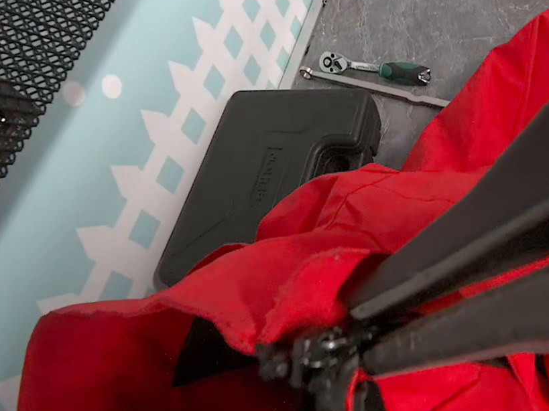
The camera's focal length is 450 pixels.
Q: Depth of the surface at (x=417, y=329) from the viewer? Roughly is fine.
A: 9 cm
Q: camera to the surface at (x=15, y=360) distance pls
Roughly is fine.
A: 40 cm
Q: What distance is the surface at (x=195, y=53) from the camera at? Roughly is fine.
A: 52 cm
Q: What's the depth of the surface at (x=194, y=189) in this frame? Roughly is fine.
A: 53 cm
